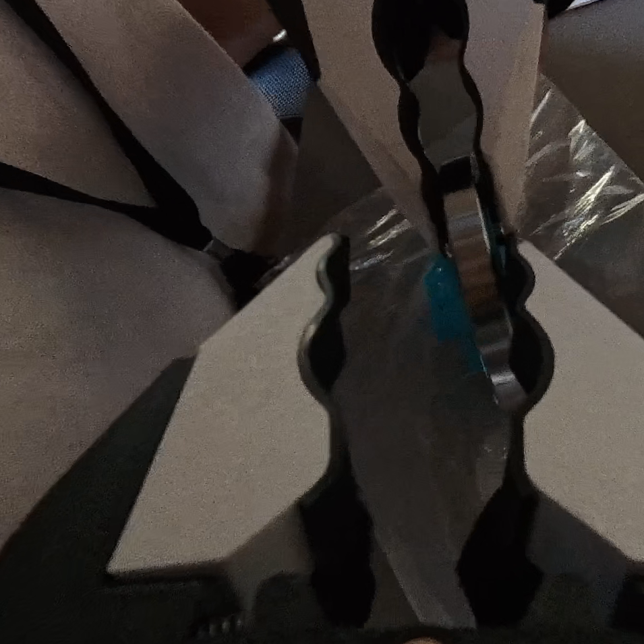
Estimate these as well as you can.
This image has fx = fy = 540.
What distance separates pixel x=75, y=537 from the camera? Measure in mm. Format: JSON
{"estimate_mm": 74}

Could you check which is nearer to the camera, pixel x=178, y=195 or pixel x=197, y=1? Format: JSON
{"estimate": "pixel x=178, y=195"}

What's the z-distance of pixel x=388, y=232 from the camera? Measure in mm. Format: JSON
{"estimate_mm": 262}

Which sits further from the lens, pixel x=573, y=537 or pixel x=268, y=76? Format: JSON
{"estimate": "pixel x=268, y=76"}

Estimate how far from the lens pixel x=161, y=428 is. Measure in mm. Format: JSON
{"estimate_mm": 87}

